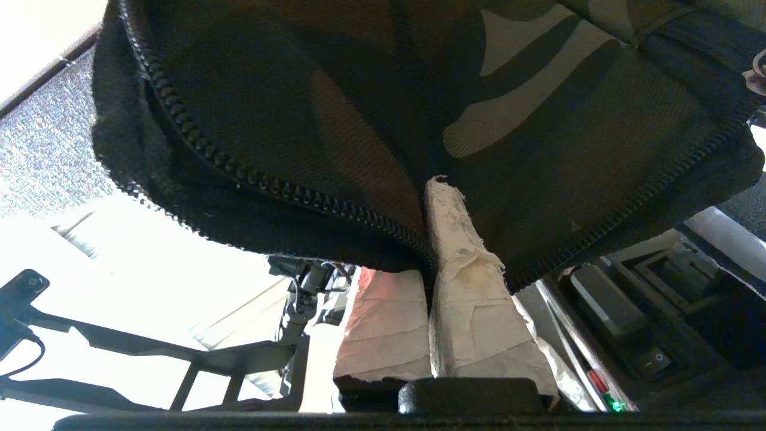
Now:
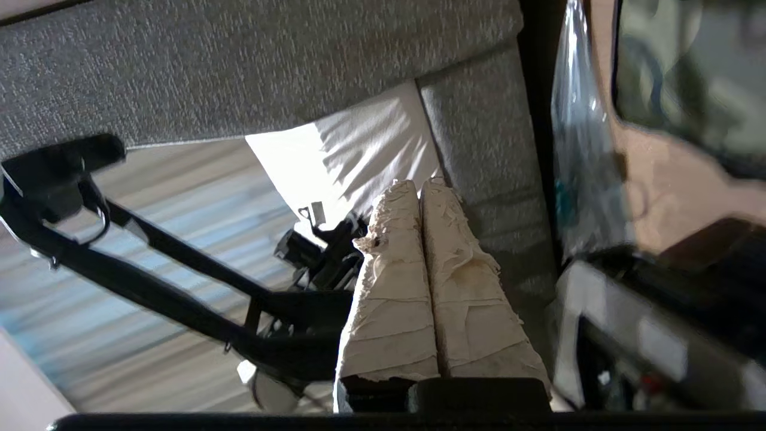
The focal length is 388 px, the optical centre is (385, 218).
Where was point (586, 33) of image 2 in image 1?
out of view
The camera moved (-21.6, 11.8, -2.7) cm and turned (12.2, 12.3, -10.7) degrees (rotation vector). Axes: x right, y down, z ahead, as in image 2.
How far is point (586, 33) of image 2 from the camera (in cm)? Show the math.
Match in image 1: out of view, so can't triangulate
Depth ≈ 68.8 cm
